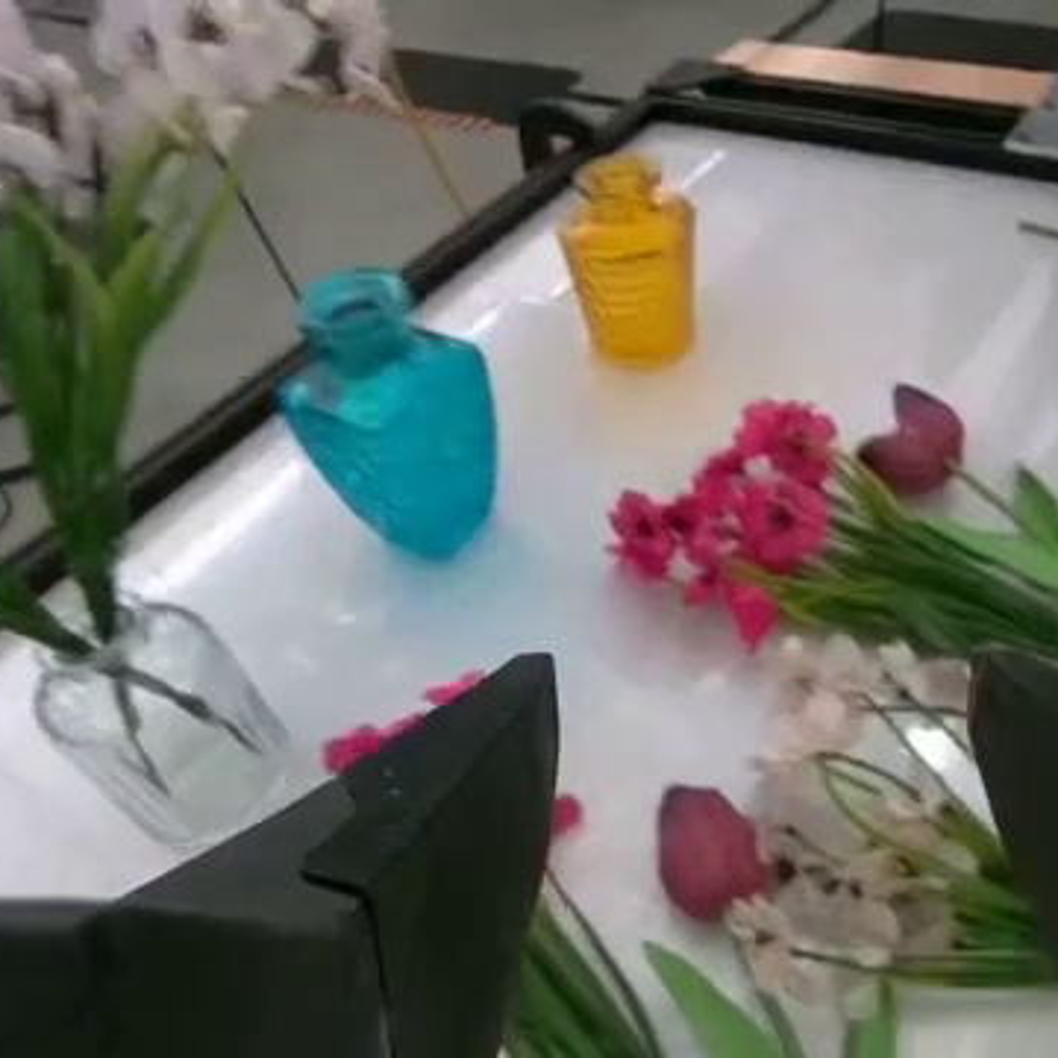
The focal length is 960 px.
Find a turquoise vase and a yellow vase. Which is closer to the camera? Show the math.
Turquoise vase: at (389, 412), depth ≈ 38.9 cm
Yellow vase: at (624, 236), depth ≈ 50.5 cm
Compare the depths: 38.9 < 50.5
Closer: turquoise vase
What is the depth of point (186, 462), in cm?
52.2
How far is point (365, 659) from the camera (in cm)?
42.1
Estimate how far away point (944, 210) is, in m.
0.65
